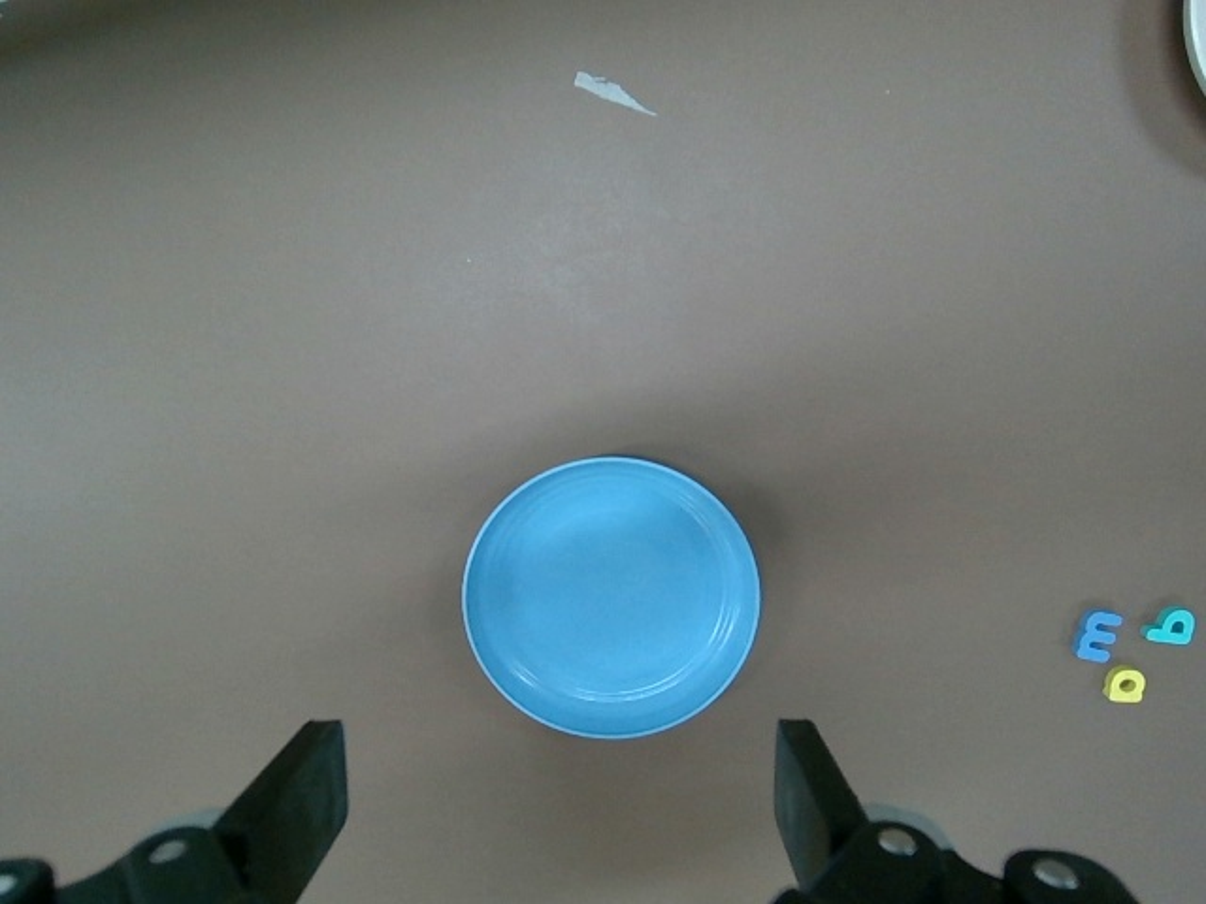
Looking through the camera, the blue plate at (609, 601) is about 19.9 inches away.
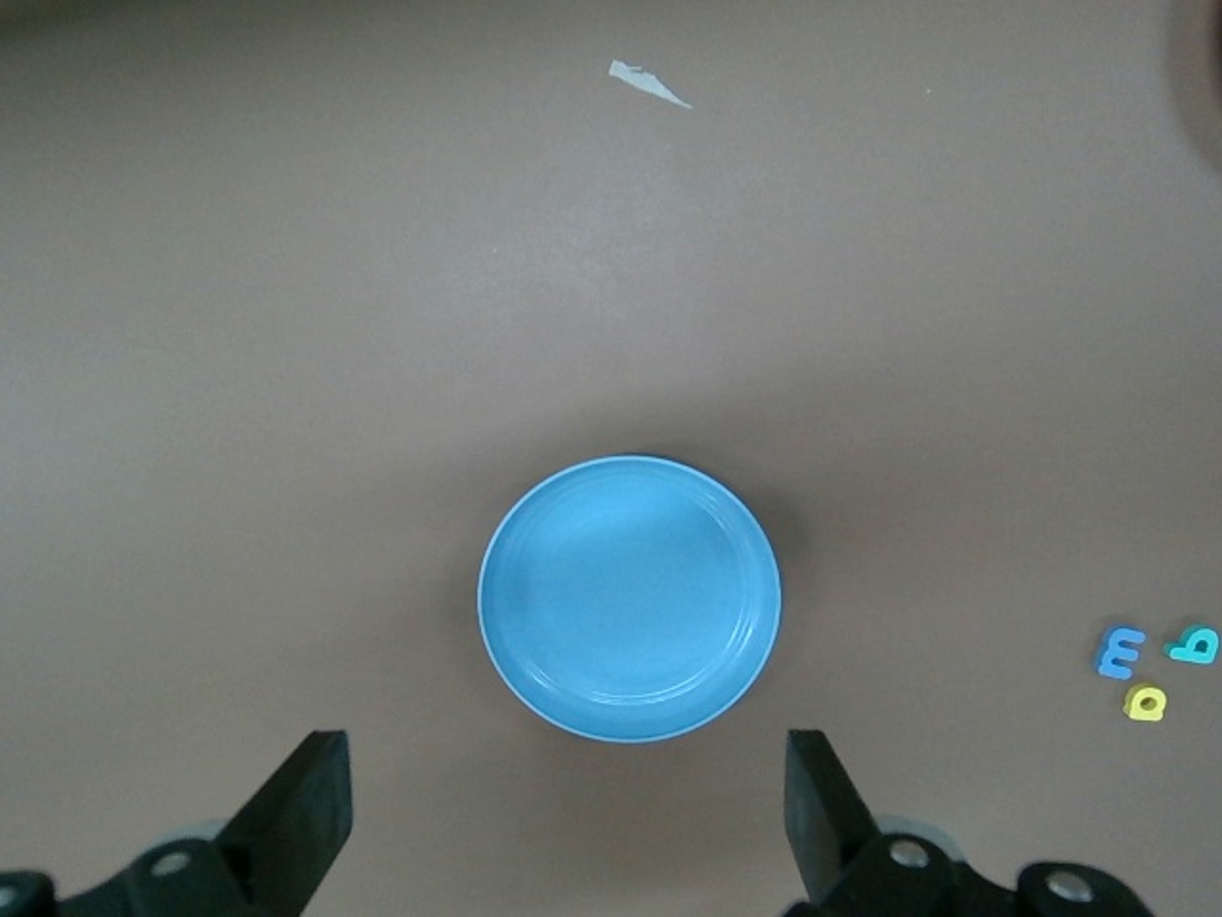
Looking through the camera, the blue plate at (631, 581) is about 19.7 inches away.
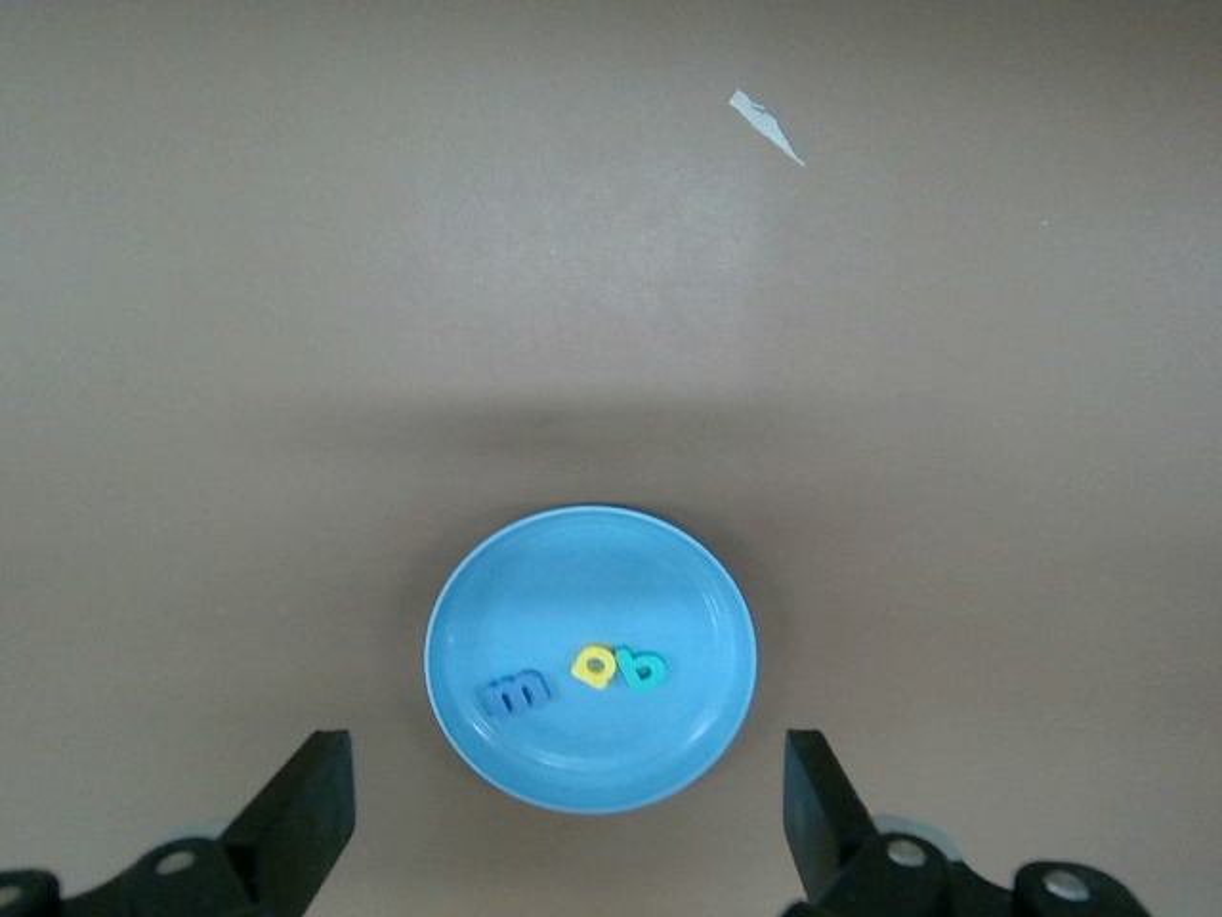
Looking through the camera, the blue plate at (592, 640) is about 18.1 inches away.
